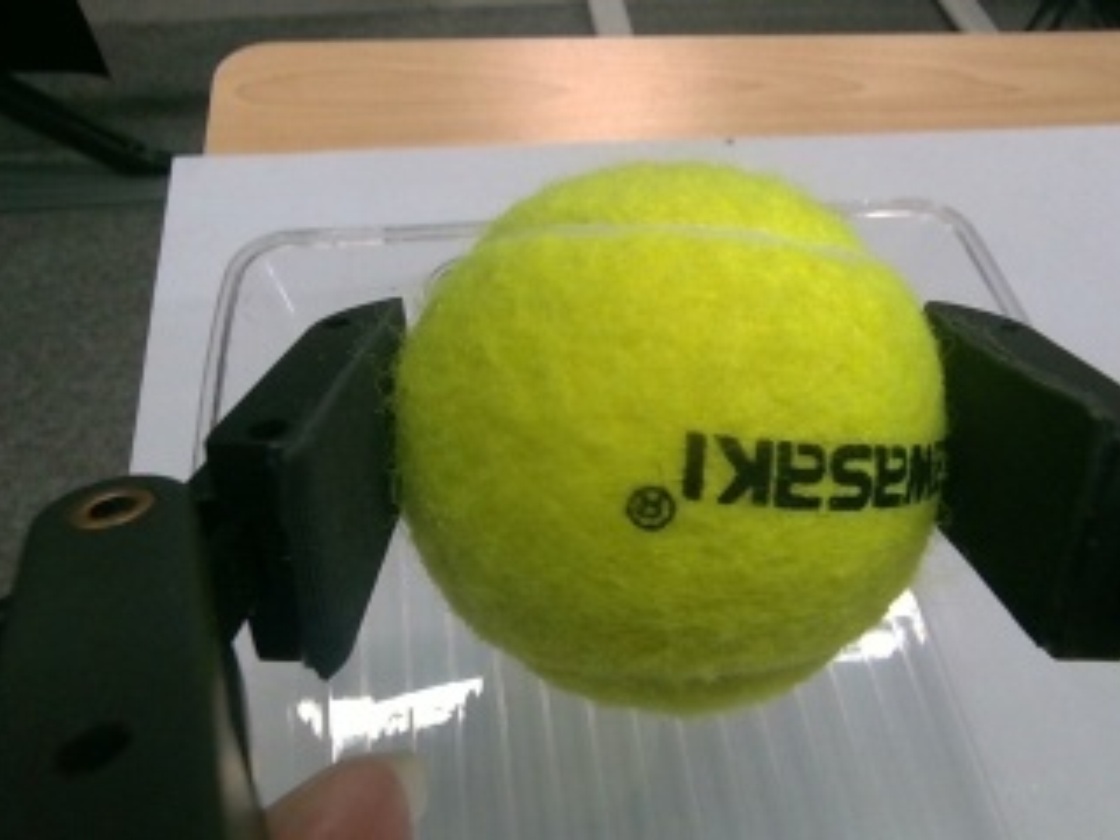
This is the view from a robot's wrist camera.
width across the tennis ball: 67 mm
